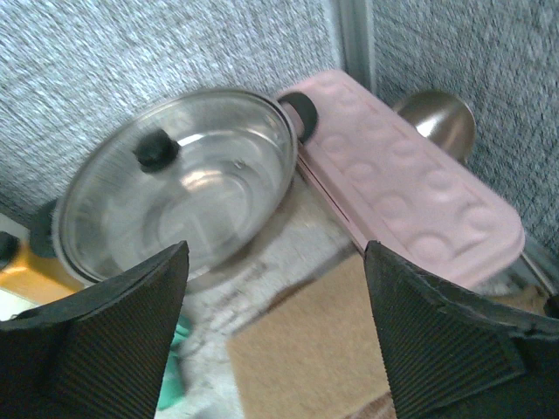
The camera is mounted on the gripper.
For the spot at (419, 137) and the spot at (405, 288), how much farther from the camera is the first, in centimeters? Roughly is fine. 22 cm.
Need depth of the spot at (85, 76) from the camera. I need it in centimeters. Roughly is fine. 40 cm.
Give me the range from the camera to the spot at (177, 192). I need it in centimeters. Roughly is fine. 45 cm.
Are the camera and the spot at (176, 26) separated by more than 20 cm? Yes.
camera to the spot at (218, 149) distance pls
I need it in centimeters. Roughly is fine. 45 cm.
How far does the spot at (36, 55) lie from the point of view of this shot, in centimeters? Roughly is fine. 37 cm.
Tell me the distance between the spot at (85, 76) and the spot at (218, 149). I need it in centimeters. Roughly is fine. 18 cm.
Estimate how far the spot at (176, 26) lies from the spot at (177, 192) in the physical scene. I need it in centimeters. Roughly is fine. 20 cm.
